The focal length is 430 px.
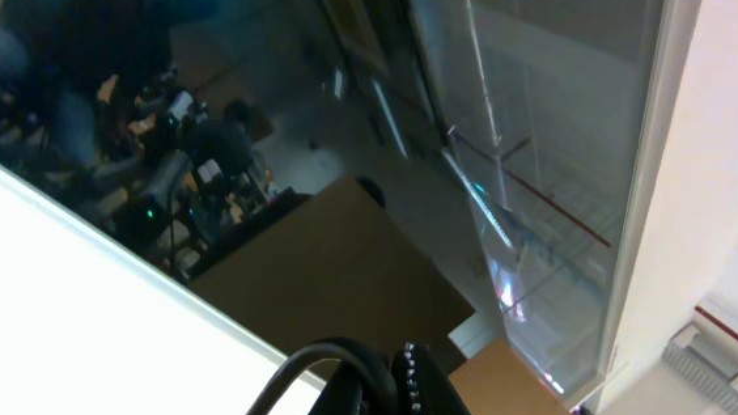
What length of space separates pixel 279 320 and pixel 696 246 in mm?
1753

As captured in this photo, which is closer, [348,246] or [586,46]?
[348,246]

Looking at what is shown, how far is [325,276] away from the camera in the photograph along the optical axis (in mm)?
1519

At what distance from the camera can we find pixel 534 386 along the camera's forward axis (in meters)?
0.991

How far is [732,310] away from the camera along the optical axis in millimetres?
2408

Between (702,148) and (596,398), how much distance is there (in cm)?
236.1

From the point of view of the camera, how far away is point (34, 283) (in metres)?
0.432

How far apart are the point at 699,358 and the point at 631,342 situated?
1117mm

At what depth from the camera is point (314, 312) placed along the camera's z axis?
145.1 centimetres

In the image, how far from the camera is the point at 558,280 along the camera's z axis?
341.9 centimetres

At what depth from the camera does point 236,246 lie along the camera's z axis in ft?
5.857

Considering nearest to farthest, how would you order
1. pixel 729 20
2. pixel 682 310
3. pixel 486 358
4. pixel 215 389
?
pixel 215 389 → pixel 729 20 → pixel 486 358 → pixel 682 310

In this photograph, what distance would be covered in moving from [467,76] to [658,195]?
1268 millimetres

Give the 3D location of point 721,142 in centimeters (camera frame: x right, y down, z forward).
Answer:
(103.4, -19.2, 118.8)

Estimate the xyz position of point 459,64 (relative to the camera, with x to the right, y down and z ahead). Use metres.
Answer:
(0.465, -0.727, 2.163)

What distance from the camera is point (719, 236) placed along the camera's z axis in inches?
71.89

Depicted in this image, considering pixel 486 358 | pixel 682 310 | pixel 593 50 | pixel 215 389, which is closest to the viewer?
pixel 215 389

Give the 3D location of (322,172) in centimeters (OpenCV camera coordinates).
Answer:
(-21.4, -16.3, 200.5)

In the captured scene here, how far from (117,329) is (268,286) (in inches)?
43.08

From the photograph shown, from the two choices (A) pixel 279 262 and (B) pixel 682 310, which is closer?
(A) pixel 279 262

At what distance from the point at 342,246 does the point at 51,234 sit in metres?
1.166

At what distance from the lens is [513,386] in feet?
3.309

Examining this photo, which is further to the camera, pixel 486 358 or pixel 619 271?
pixel 619 271
